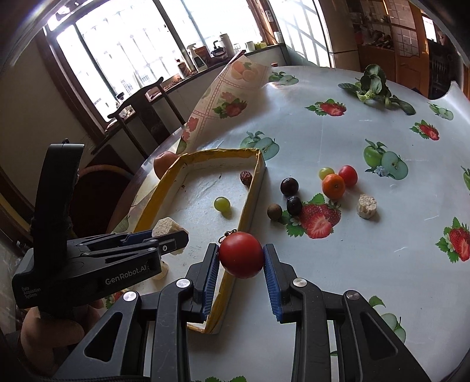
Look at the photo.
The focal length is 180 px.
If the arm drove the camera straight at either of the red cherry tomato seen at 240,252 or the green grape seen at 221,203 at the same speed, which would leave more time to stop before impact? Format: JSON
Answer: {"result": "the green grape"}
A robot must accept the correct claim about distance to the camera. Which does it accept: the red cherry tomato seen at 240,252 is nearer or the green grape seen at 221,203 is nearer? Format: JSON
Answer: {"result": "the red cherry tomato is nearer"}
